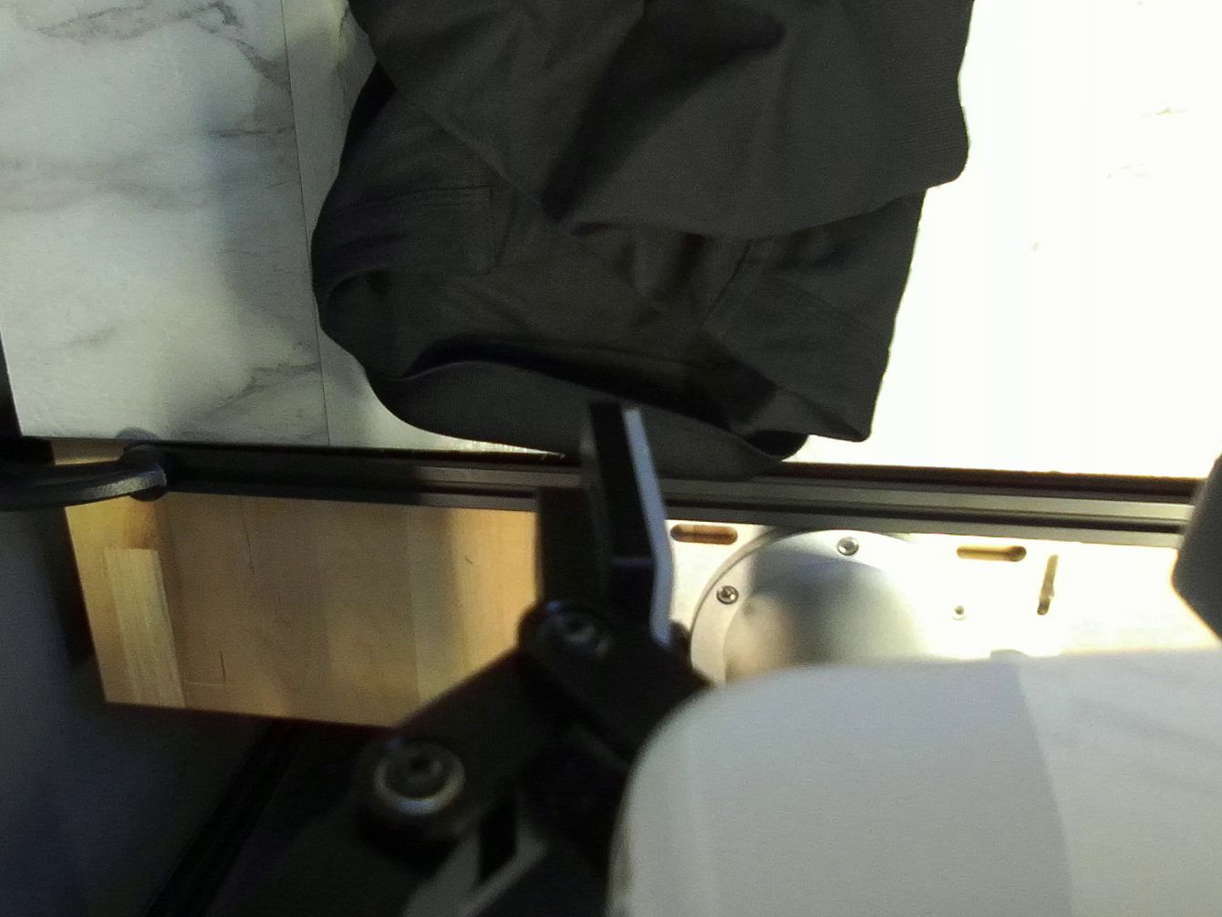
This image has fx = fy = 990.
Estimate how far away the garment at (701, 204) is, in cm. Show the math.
Actual span ≈ 21.1 cm
Opposite edges: (326, 204), (920, 204)
Span in the image = 920 − 326 = 594 px
Distance from the camera = focal length × actual span ÷ span in the image = 990 × 21.1 ÷ 594 = 35.2 cm
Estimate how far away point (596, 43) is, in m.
0.345
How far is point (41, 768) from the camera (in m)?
0.553
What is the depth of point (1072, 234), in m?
0.367
